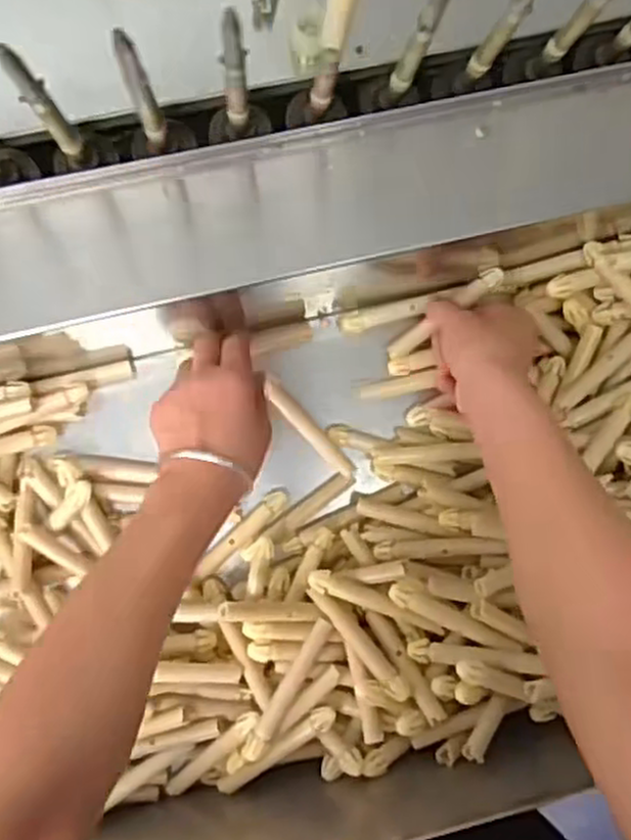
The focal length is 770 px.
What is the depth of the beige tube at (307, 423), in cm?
62.7
